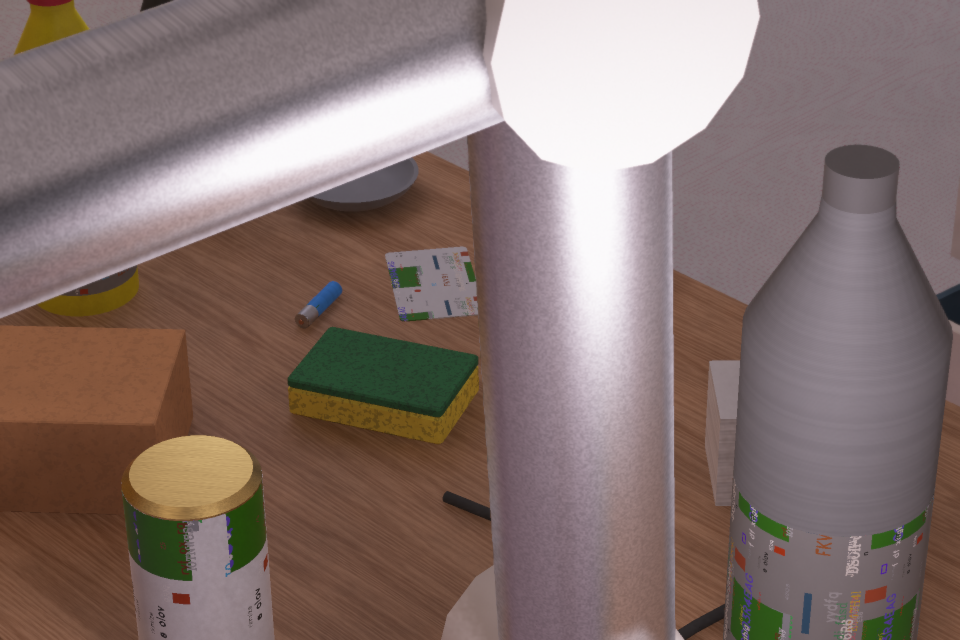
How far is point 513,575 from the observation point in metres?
0.84

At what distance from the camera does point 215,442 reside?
1.07 m

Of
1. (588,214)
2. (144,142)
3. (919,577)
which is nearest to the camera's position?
(144,142)

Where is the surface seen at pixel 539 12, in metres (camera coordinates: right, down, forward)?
(0.018, -0.094, 0.681)

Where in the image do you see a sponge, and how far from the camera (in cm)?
(384, 385), 128.7 cm

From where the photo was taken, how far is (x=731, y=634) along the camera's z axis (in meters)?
1.02

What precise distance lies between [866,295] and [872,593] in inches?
5.62

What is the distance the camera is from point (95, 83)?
0.64 metres

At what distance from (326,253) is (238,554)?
449 mm

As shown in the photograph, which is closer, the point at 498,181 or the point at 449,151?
the point at 498,181

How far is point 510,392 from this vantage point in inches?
31.30

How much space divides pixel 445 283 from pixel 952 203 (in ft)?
5.84

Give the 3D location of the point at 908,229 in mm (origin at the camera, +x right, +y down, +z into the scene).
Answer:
(577, -122, 3015)

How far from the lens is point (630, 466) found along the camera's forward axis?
31.73 inches

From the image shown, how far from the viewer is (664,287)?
784 millimetres

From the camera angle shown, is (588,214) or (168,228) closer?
(168,228)

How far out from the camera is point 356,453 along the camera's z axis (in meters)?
1.27

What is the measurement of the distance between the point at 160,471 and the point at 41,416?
0.17m

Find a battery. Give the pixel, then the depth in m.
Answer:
[318,304], 1.395 m
